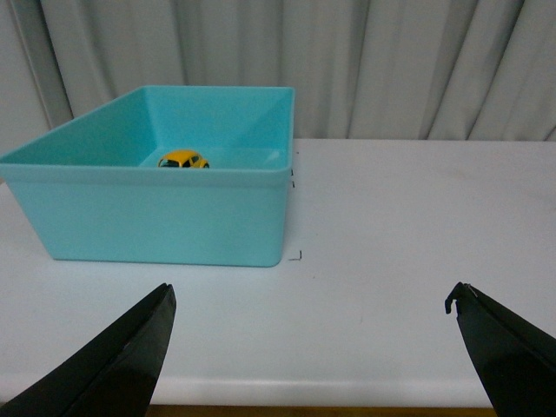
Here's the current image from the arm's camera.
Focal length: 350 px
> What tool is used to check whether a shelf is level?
A spirit level
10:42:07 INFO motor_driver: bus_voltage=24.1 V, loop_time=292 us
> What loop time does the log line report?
The log line reports a loop time of 292 us.
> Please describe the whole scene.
A turquoise bin with a small yellow toy car inside sits on the left side of a white table. Pale curtains hang behind the table, and the right side of the tabletop is mostly bare. Two dark gripper fingers reach in from the lower corners.
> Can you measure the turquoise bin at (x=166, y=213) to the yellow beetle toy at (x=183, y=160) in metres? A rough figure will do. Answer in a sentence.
The Euclidean distance from the turquoise bin at (x=166, y=213) to the yellow beetle toy at (x=183, y=160) measures 0.20 meters.
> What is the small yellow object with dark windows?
A toy car
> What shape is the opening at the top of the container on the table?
Roughly rectangular
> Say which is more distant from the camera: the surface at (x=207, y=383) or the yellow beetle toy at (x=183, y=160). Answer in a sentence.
Looking at the surface at (x=207, y=383) and the yellow beetle toy at (x=183, y=160), the one further back is the yellow beetle toy at (x=183, y=160).
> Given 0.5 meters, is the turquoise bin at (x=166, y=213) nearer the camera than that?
Yep
